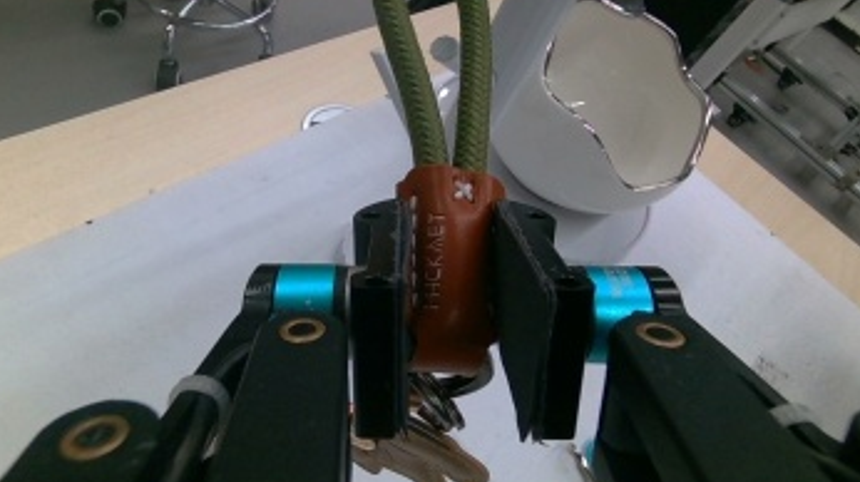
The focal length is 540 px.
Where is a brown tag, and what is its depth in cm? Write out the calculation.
Position in the image: (451, 195)
Edge pixels: (441, 370), (452, 166)
Size in the image = sqrt((452 - 441)^2 + (370 - 166)^2) = 204 px
Real size ≈ 4.3 cm
Depth = focal length * real size / size in the image = 540 * 4.3 / 204 = 11.4 cm
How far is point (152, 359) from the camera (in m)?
0.228
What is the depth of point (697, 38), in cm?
176.6
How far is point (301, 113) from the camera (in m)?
0.364
